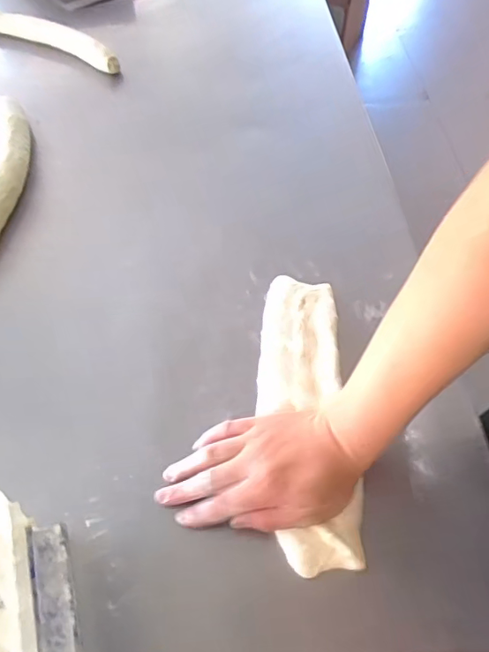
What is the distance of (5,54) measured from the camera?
0.975 meters

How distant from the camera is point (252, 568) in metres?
0.456

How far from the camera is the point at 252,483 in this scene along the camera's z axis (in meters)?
0.433

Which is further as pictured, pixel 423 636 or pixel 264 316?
pixel 264 316

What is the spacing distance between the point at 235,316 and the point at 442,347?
0.274 metres

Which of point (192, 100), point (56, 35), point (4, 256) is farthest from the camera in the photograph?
point (56, 35)

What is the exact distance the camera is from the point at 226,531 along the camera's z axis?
0.470m

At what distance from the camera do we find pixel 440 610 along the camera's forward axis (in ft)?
1.396

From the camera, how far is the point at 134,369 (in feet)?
1.868

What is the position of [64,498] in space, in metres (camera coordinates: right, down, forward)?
(-0.173, 0.167, 0.478)

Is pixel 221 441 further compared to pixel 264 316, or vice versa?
pixel 264 316

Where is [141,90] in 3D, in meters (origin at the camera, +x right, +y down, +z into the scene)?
(-0.169, -0.386, 0.841)

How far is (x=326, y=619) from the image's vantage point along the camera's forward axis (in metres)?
0.434

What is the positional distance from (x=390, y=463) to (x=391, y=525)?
5.9 centimetres

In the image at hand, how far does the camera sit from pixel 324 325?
0.572 m

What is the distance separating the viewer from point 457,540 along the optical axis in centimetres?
45.8

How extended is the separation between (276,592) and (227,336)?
10.87 inches

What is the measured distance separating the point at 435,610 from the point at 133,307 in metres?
0.446

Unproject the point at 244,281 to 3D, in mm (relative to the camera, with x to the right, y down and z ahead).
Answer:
(0, -55, 636)

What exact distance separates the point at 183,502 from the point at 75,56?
857mm

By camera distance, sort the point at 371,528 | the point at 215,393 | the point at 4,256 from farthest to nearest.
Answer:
the point at 4,256
the point at 215,393
the point at 371,528

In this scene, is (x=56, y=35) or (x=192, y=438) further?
(x=56, y=35)

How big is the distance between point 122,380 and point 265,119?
551 mm
